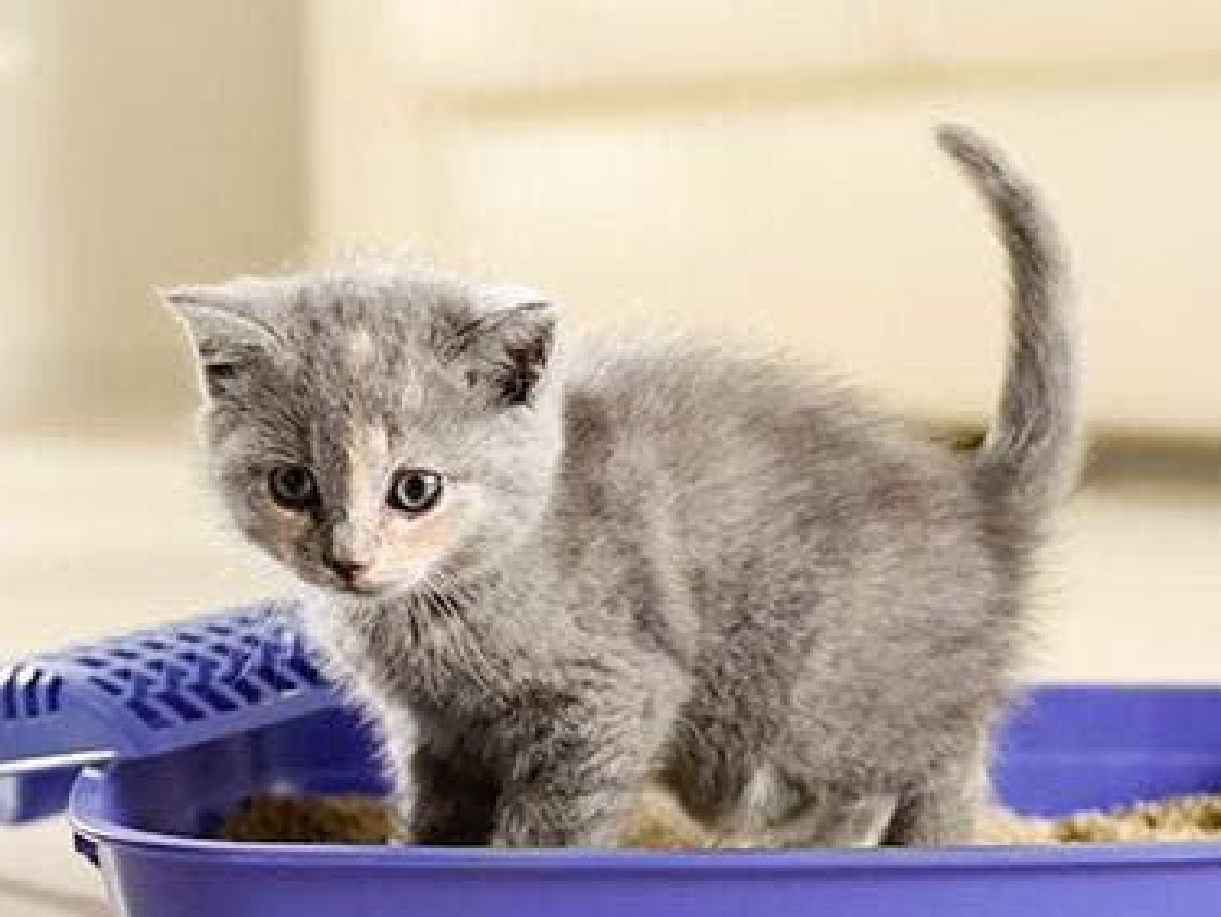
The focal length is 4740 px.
Camera distance of the purple litter scoop at <89, 722>? Use cm. Just the number.

123.9

What depth does the camera see the gray kitten at <644, 553> at? Use cm. Just the number.

117.8

What's the z-distance of the purple litter box at <879, 908> from the camera? Use cm. Just the number.

106.7

Pixel <537, 699> — depth? Use cm. Just the number.

116.7

So how far is the purple litter box at <879, 908> from the gray kitten at <644, 553>? Use cm. Just the number.

14.9

What's the depth of pixel <403, 422> in this frame? Use cm. Just the number.

113.0

